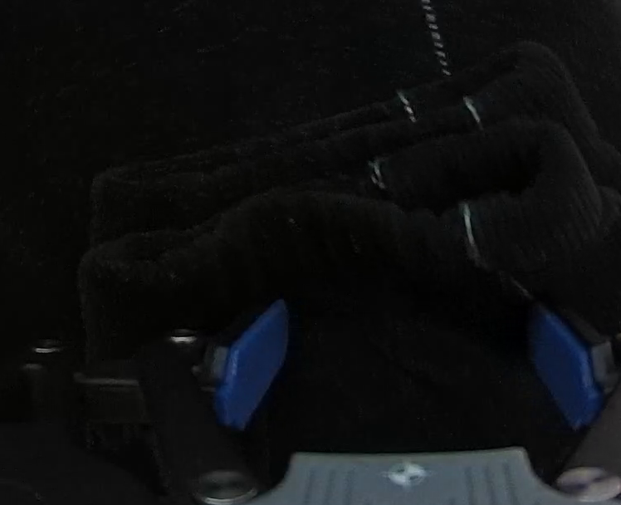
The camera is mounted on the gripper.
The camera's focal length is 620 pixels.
Q1. Which one's further back, the spot at <530, 242> or the spot at <149, 193>?
(1) the spot at <149, 193>
(2) the spot at <530, 242>
A1. 1

Q2. I'd like the distance from the camera to the spot at <240, 274>.
(1) 13.6 centimetres
(2) 21.2 centimetres
A2. 1

Q3. I want to know how far the spot at <360, 67> is from the camera.
(1) 40.5 centimetres
(2) 15.1 centimetres
(3) 24.7 centimetres
A3. 2

Q4. need distance the spot at <240, 274> to the spot at <158, 17>
(1) 1.6 centimetres
(2) 2.7 centimetres
(3) 4.5 centimetres
(4) 7.4 centimetres
A4. 4

Q5. What's the camera depth reading for the spot at <272, 107>?
(1) 9.3 centimetres
(2) 15.1 centimetres
A5. 2

Q6. What is the distance between the spot at <530, 242> and the spot at <251, 97>, measured point to point?
(1) 4.5 centimetres
(2) 7.7 centimetres
A6. 2

Q7. How far is the spot at <272, 107> from the spot at <149, 193>?
(1) 7.6 centimetres
(2) 15.3 centimetres
(3) 30.9 centimetres
(4) 3.8 centimetres
A7. 4

